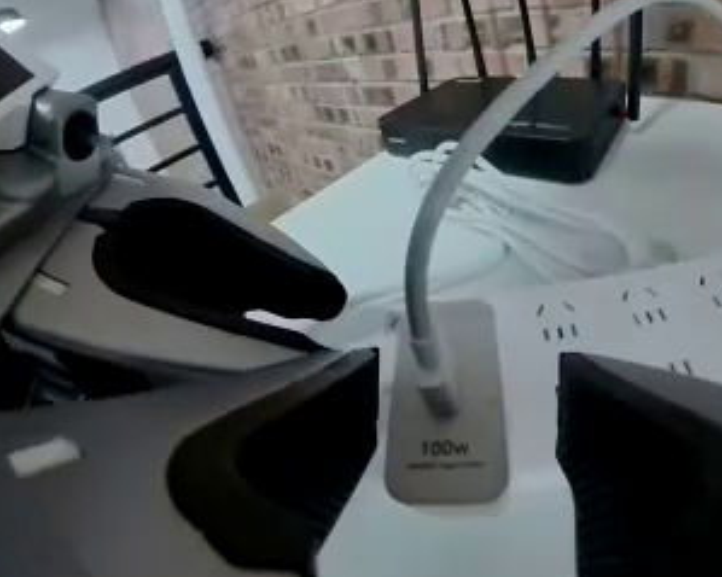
Not the pixel distance, the real one: how far is the surface at (x=711, y=73) from the surface at (x=191, y=150)? 171.8 centimeters.
Between the surface at (x=356, y=266) and the surface at (x=626, y=162), what's the distance? 25.4 centimeters.
What's the camera's distance to the surface at (x=619, y=131)? 27.9 centimeters.
I wonder if the surface at (x=356, y=266) is further away from the camera than the surface at (x=191, y=150). Nope.
In terms of distance to the camera, which is greater: the surface at (x=281, y=97) or the surface at (x=626, y=162)? The surface at (x=281, y=97).
From where this photo was taken, how far away is the surface at (x=696, y=334)? 10.8 centimeters.
